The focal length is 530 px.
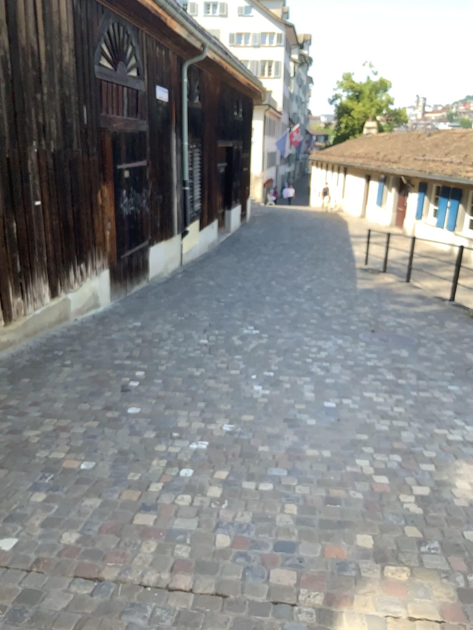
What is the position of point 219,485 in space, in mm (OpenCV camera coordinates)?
(-101, 948, 2930)

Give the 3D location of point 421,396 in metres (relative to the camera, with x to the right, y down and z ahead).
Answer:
(1.56, 0.70, 4.50)

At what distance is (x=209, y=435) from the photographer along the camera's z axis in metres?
3.59

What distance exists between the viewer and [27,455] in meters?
3.23

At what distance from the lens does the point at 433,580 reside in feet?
7.21

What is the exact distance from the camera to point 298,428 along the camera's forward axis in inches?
148

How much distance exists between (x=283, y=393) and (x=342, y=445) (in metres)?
1.04

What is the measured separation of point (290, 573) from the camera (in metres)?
2.22

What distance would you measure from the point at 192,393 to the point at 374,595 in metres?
2.51

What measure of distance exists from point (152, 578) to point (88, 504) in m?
0.68

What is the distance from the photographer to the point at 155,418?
386cm

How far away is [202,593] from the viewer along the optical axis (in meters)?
2.10

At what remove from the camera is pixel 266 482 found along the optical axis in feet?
9.72

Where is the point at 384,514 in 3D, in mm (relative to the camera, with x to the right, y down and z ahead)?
(740, 1016, 2680)

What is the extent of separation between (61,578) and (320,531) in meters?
1.16

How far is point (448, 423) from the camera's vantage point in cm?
393
